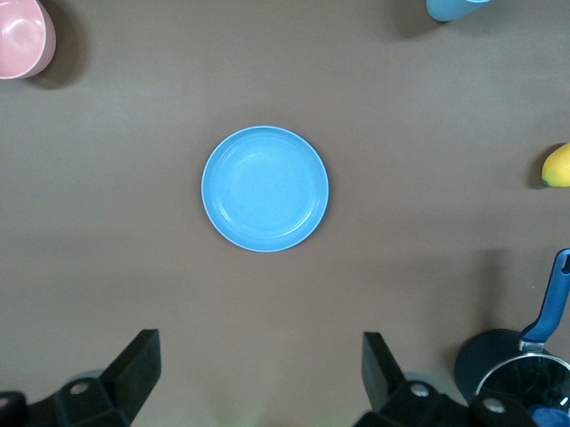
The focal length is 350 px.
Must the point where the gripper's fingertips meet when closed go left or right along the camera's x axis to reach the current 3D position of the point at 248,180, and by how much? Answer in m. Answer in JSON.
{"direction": "left", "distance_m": 0.051}

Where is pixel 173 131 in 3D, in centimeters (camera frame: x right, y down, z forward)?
(-18.3, -13.4, 55.1)

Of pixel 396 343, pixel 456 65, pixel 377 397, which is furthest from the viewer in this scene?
pixel 396 343

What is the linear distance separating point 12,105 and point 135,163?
0.704ft

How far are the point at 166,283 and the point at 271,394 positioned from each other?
28.6cm

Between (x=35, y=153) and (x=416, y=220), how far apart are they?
25.18 inches

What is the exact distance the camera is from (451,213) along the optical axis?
1.861ft

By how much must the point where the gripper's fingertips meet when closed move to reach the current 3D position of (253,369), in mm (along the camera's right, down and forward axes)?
(-52, 227, 471)

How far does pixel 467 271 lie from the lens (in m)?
0.587

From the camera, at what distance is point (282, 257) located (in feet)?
1.935

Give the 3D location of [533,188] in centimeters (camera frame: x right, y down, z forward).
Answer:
(40.1, -4.4, 55.6)

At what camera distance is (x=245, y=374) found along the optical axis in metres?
0.637

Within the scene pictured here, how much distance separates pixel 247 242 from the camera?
57.0 centimetres

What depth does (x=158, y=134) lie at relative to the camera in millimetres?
553

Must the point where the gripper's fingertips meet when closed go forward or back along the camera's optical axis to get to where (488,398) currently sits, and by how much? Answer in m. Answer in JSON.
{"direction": "back", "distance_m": 0.066}

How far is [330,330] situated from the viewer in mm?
615

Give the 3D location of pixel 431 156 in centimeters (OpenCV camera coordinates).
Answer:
(23.1, -9.4, 54.9)

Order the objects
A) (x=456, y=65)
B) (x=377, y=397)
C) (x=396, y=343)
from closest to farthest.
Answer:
1. (x=377, y=397)
2. (x=456, y=65)
3. (x=396, y=343)

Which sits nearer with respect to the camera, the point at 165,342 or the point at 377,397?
the point at 377,397

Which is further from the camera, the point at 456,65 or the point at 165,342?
the point at 165,342

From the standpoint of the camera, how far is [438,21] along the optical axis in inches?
20.10

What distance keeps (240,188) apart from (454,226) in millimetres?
361

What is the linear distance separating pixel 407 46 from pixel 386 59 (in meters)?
0.036

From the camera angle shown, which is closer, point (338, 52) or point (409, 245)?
point (338, 52)

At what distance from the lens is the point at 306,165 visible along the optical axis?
1.791 feet

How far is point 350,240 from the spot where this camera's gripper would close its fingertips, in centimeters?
43.3

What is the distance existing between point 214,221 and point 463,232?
0.414m
